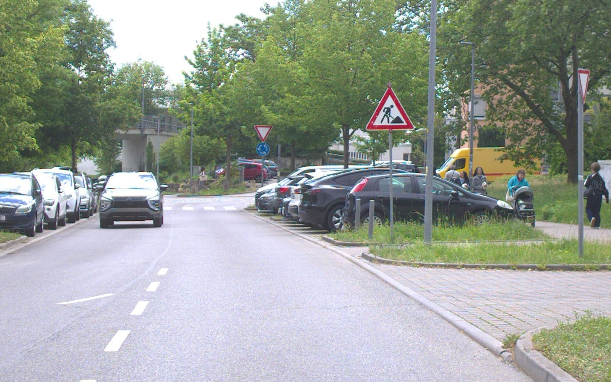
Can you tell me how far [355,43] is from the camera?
141ft

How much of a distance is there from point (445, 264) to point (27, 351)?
1042 centimetres

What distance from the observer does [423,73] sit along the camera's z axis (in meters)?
43.2

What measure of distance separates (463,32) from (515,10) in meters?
3.03

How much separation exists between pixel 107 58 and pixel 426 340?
4892 cm

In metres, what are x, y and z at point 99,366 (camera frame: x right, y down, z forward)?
(-1.56, 1.32, 10.18)

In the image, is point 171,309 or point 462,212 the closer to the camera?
point 171,309

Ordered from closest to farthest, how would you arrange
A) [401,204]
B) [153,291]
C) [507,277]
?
[153,291]
[507,277]
[401,204]

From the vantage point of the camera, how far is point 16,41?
90.2ft

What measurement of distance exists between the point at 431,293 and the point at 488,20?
43.8 meters

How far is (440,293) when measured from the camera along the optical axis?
15949mm

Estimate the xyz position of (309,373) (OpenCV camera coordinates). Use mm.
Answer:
(31, 1318, 9711)

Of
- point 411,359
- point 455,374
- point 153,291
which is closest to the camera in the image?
point 455,374

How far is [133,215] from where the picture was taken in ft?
129

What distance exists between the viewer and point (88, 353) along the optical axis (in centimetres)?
1082

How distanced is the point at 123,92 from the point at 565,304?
45.8m

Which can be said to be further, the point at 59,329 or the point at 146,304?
the point at 146,304

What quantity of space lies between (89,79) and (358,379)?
157 feet

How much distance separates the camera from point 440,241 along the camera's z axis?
75.6 feet

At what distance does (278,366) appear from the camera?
10089mm

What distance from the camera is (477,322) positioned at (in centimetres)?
1272

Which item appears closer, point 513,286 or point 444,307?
point 444,307

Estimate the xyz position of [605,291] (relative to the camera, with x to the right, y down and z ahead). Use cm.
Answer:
(367, 123, 1636)
